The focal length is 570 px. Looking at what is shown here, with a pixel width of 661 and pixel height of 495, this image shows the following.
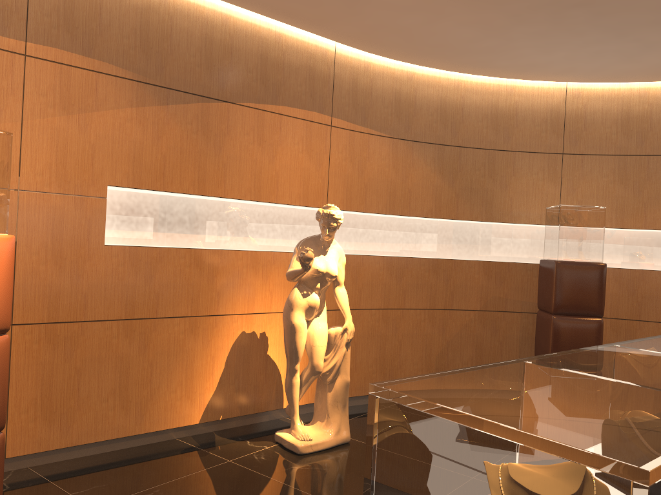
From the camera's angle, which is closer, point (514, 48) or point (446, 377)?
point (446, 377)

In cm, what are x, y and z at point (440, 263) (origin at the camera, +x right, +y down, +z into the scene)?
(111, 16, 579)

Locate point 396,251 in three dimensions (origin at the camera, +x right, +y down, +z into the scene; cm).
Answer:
(65, 3, 561)

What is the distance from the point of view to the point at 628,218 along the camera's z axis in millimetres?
5795

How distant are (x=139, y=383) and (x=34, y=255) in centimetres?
115

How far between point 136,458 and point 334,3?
3.53 meters

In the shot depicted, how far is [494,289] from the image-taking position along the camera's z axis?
5916 millimetres

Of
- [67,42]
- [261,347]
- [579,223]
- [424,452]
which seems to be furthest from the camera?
[579,223]

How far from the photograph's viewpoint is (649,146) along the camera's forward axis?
5.74m

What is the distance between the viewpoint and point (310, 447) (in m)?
4.16

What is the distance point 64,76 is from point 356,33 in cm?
233

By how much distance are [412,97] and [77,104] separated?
3155 mm

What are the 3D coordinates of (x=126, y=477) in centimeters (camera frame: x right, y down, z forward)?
(-128, 145, 360)

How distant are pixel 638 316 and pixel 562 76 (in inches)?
99.3

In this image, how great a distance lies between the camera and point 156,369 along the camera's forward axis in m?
4.16

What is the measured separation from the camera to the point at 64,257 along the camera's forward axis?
3.72 m

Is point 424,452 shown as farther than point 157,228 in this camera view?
No

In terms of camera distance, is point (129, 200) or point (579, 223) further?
point (579, 223)

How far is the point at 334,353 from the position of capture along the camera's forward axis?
173 inches

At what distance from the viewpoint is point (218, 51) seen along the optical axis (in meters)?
4.38

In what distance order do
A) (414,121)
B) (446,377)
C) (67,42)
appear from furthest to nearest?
1. (414,121)
2. (67,42)
3. (446,377)

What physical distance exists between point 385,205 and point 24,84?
3.19 meters

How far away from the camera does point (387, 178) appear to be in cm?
553
